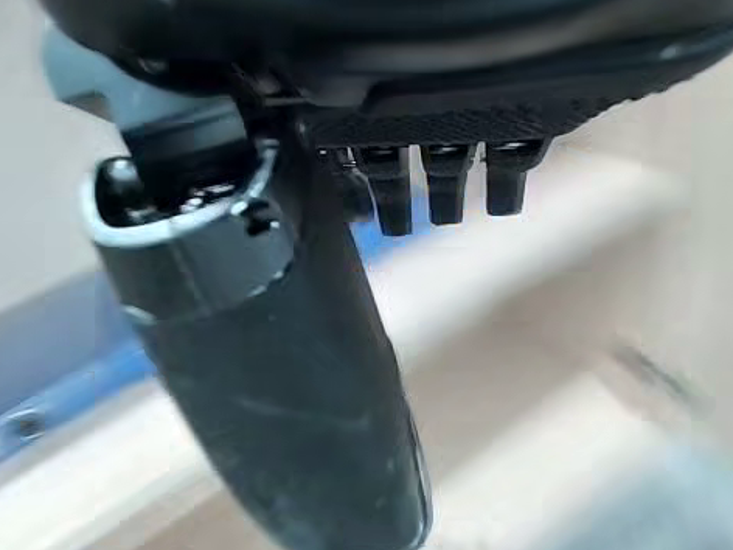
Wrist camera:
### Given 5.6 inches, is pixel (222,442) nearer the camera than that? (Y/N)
Y

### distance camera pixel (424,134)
2.9 inches

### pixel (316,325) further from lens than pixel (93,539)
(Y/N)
N

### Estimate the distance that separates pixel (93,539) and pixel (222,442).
10.0 inches

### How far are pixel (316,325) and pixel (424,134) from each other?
1.4 inches

